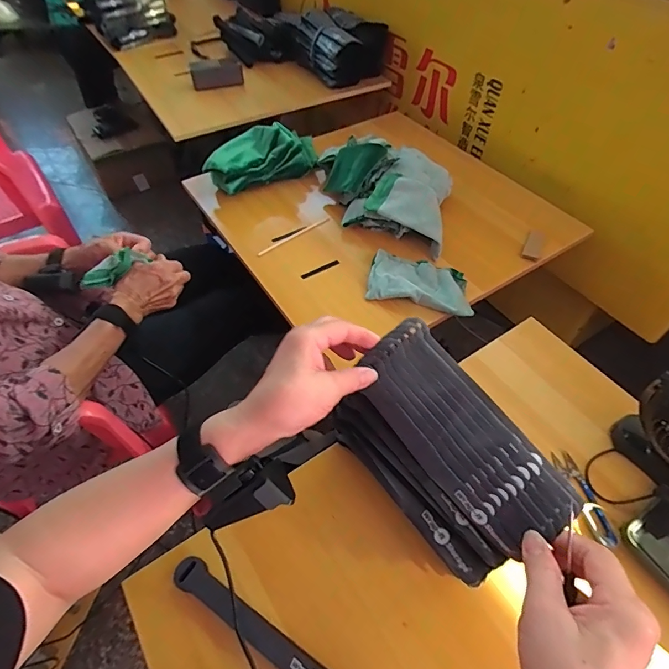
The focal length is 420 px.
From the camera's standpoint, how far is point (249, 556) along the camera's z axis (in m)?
0.417

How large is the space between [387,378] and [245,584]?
0.245 metres

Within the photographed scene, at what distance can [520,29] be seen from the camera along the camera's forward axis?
82.4 centimetres

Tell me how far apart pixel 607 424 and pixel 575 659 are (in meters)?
0.344

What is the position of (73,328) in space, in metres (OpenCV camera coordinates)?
(-0.447, -0.011, 0.719)

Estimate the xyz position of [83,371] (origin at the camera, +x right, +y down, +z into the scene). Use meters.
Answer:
(-0.335, 0.050, 0.561)

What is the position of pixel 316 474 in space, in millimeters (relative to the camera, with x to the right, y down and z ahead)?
(-20, 152, 457)

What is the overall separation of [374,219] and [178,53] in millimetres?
1017

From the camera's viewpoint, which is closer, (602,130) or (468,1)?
(602,130)

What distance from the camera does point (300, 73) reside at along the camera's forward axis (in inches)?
46.93

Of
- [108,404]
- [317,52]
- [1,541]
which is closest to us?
[1,541]

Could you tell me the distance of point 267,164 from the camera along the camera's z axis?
85.6 cm

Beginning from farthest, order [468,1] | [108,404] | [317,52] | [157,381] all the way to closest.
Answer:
[317,52] > [468,1] > [157,381] > [108,404]

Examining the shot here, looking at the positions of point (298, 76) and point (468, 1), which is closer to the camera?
point (468, 1)

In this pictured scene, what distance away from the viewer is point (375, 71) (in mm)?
1151

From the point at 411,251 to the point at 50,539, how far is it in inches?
25.34

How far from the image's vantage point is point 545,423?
0.518 m

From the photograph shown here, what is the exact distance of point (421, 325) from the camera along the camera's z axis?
39.1cm

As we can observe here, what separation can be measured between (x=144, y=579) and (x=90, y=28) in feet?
5.768

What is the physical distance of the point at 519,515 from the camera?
0.319 m

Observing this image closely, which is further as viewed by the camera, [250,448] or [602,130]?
[602,130]

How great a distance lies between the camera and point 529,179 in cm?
96.6

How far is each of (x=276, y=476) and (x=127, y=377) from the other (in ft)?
1.545
